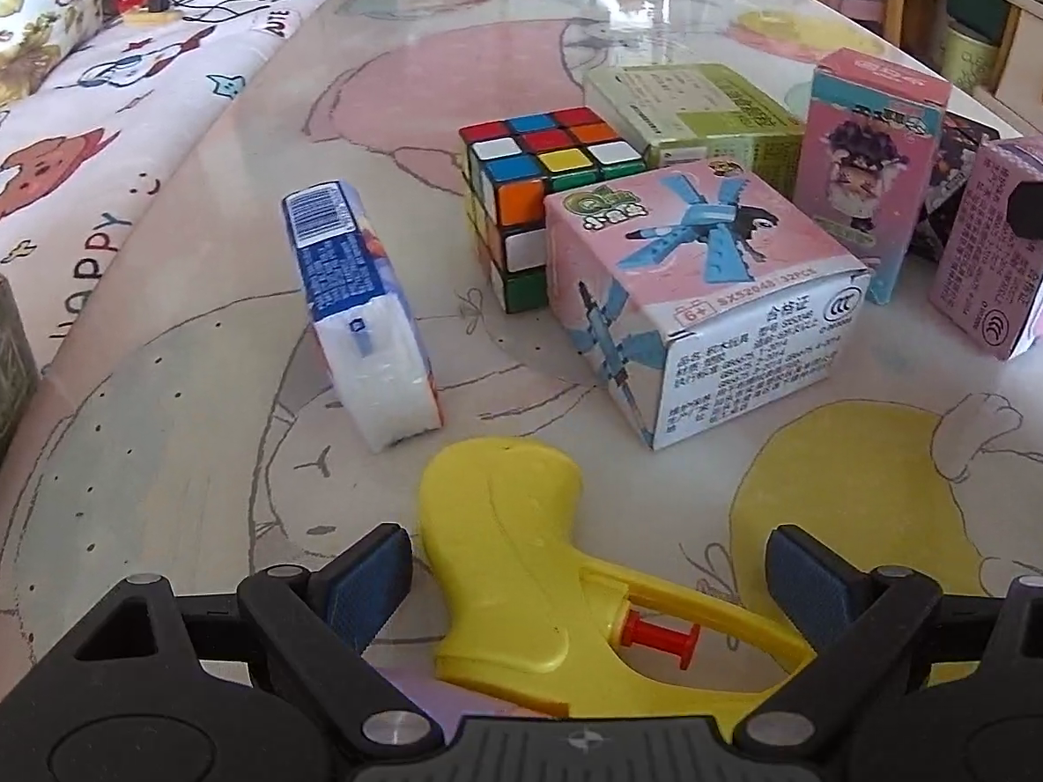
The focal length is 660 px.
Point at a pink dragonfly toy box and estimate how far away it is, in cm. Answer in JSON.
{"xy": [700, 298], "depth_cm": 15.2}
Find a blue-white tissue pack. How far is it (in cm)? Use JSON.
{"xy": [366, 315], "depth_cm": 14.7}
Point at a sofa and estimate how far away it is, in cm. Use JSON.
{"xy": [57, 157], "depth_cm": 59.4}
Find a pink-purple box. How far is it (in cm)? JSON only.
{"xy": [1009, 245], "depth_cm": 18.5}
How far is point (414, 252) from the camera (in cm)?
24.9
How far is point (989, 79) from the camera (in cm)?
143.1
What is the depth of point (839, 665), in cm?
7.0
